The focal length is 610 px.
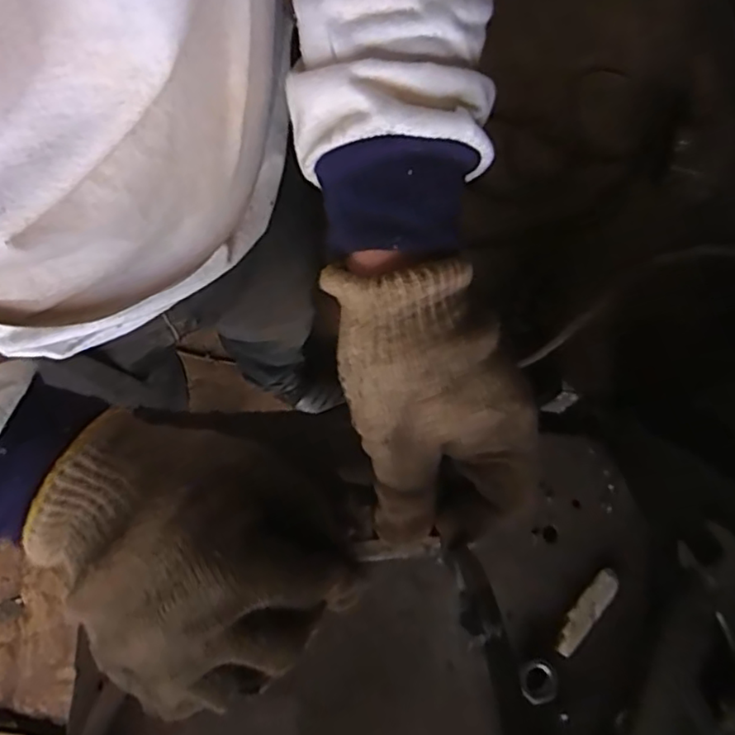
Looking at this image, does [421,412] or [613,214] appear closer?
[421,412]

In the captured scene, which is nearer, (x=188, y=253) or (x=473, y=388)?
(x=473, y=388)

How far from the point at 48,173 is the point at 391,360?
141 millimetres

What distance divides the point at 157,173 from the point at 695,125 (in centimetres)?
127.3

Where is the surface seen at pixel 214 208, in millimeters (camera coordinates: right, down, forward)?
(-75, -78, 300)

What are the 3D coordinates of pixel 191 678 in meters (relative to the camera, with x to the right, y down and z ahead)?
(-0.070, 0.124, 0.245)

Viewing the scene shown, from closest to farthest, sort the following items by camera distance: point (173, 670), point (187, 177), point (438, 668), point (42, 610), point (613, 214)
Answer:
point (173, 670) < point (187, 177) < point (438, 668) < point (42, 610) < point (613, 214)

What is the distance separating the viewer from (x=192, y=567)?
0.24m

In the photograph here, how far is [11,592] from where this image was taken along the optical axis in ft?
3.60

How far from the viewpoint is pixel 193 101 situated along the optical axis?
0.826 feet

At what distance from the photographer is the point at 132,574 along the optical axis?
0.798ft

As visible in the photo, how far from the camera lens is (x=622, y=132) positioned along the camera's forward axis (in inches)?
52.60

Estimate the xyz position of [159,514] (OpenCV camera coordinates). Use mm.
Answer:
(-82, 58, 243)

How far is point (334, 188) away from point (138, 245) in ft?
0.30

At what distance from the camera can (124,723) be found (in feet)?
0.94

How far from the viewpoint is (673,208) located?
121.1cm

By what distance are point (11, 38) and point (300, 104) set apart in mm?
119

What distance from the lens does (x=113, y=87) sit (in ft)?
0.66

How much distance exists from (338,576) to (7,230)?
193 mm

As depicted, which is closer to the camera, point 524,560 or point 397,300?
point 397,300

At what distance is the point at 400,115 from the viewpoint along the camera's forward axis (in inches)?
9.30

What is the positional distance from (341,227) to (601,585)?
21.6cm

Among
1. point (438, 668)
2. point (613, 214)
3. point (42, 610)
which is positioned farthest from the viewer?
point (613, 214)
